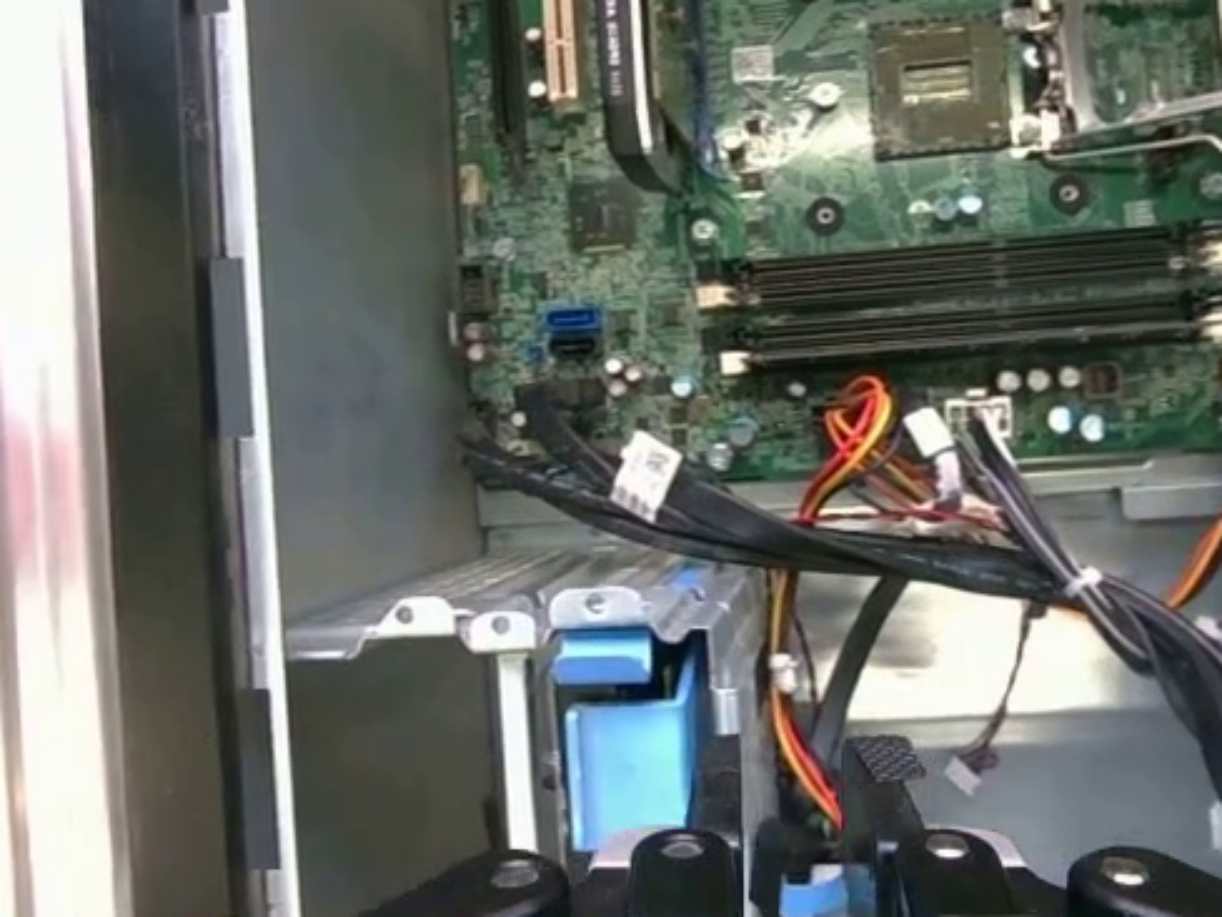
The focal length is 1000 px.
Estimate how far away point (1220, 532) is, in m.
0.281
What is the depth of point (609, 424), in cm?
31.8
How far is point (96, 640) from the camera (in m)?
0.363
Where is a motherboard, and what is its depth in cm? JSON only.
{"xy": [765, 18], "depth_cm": 31.7}
